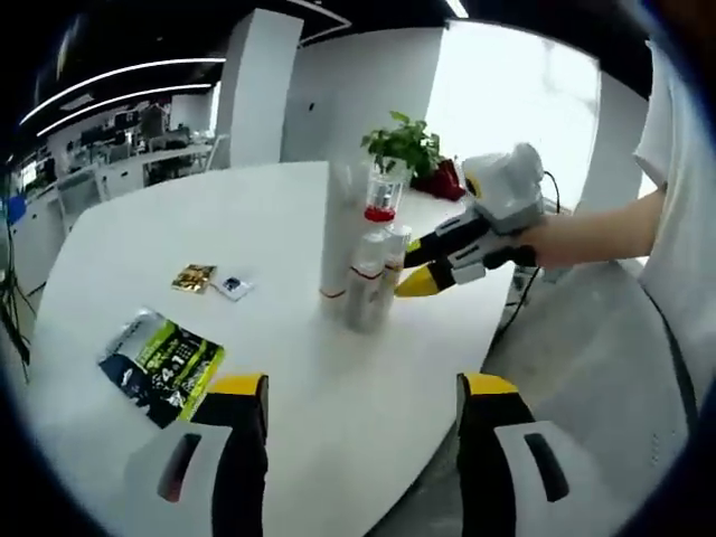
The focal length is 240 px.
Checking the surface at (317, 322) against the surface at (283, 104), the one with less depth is the surface at (317, 322).
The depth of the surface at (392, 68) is 80.4 inches.
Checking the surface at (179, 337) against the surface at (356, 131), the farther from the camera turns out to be the surface at (356, 131).
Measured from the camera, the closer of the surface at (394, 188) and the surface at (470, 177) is the surface at (470, 177).
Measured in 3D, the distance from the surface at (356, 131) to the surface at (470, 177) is 115.4 inches.
